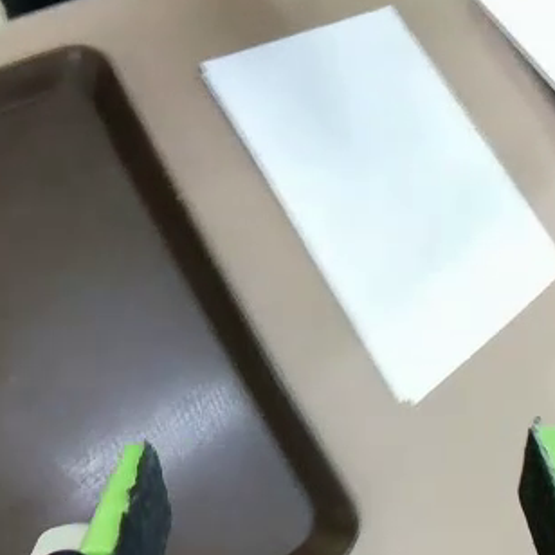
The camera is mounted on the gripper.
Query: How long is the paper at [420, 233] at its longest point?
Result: 30.0cm.
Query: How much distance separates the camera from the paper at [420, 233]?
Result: 51.7cm.
